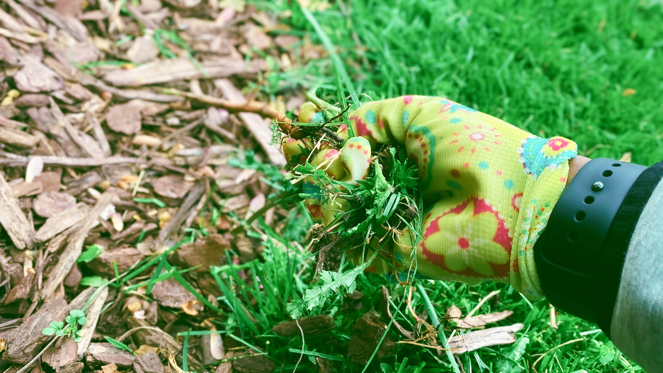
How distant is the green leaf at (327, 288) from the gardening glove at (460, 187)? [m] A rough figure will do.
0.08 meters
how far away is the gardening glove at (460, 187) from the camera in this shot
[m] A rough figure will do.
0.26 meters
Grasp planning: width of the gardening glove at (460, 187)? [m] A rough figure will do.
0.09 meters
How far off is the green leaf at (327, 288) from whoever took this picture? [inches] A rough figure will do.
10 inches
